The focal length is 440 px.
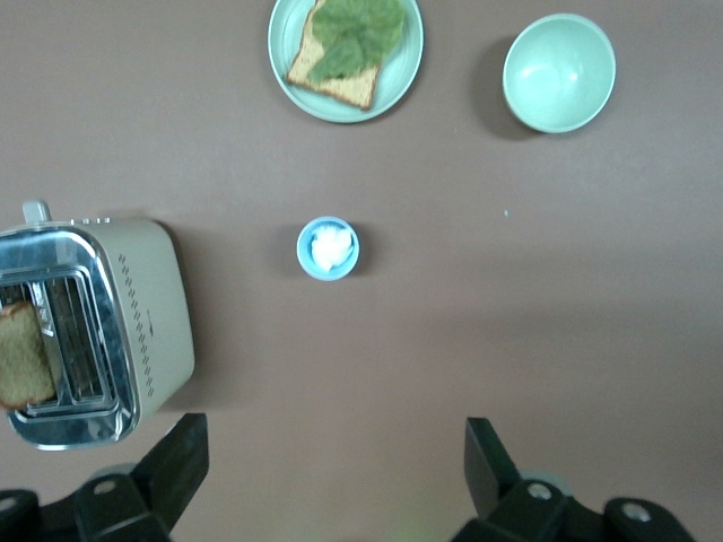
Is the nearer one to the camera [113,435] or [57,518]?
[57,518]

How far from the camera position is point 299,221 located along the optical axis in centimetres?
61.8

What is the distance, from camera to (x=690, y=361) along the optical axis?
63.3 cm

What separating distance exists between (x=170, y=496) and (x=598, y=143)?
2.107 feet

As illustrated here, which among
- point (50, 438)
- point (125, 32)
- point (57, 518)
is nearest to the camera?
point (57, 518)

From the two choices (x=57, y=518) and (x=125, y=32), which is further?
(x=125, y=32)

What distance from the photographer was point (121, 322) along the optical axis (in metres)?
0.47

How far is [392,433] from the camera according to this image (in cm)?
66.3

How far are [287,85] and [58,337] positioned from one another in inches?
16.00

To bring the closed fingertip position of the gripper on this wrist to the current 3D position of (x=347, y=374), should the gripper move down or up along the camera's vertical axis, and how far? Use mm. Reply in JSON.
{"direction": "down", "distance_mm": 84}

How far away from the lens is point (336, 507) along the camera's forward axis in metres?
0.69

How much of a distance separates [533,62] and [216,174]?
0.45 meters

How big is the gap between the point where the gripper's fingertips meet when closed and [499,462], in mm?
65

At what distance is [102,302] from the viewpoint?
0.46 metres

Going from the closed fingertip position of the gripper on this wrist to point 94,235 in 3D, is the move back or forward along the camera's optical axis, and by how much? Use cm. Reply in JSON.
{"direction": "forward", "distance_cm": 30.1}

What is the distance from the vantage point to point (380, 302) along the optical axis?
2.076 ft

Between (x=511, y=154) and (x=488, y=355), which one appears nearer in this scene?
(x=511, y=154)

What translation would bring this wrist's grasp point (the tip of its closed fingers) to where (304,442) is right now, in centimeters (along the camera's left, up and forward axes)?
(8.3, -19.3, 50.5)

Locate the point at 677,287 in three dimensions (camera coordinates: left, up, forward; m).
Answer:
(-0.443, -0.016, 0.616)

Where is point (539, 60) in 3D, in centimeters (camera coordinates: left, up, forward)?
(-22.4, 27.7, 55.8)

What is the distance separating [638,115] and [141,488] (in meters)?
0.69

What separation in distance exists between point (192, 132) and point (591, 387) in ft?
2.23

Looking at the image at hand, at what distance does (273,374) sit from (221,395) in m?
0.09

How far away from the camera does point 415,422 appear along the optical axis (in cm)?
65.9

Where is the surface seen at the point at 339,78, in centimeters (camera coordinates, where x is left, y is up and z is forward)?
(3.3, 25.3, 55.8)

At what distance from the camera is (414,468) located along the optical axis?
671mm

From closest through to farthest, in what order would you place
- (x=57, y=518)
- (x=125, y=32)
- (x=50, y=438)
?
1. (x=57, y=518)
2. (x=50, y=438)
3. (x=125, y=32)
